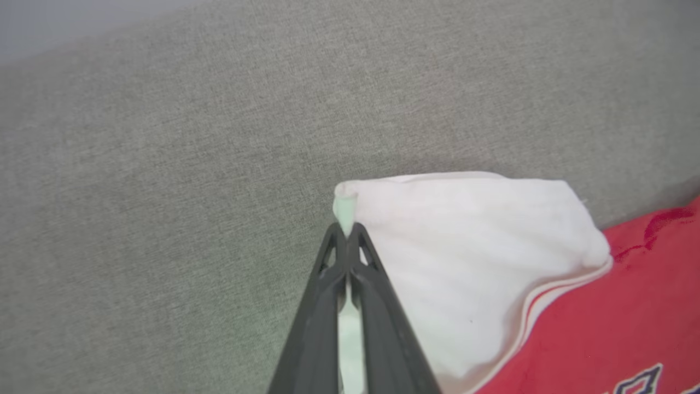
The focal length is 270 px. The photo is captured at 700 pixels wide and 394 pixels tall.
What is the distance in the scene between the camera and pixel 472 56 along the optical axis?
0.604 feet

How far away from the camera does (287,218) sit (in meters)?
0.15

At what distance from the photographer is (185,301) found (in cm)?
14.3

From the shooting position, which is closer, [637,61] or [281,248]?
[281,248]

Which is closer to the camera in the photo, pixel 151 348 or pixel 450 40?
pixel 151 348

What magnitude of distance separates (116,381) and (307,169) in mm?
152

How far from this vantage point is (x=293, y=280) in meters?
0.15

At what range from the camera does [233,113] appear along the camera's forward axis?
16.0 centimetres

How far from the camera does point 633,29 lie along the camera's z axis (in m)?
0.21

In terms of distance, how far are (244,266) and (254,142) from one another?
0.233ft

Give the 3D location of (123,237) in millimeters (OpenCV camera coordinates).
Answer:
(-124, 28, 144)

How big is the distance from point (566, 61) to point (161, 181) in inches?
11.36

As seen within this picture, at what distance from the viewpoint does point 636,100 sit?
0.649 ft

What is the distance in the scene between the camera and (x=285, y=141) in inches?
6.34

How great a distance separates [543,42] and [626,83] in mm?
77

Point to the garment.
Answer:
[613,329]

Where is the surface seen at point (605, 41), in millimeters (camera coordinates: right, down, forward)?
(207, -118, 205)
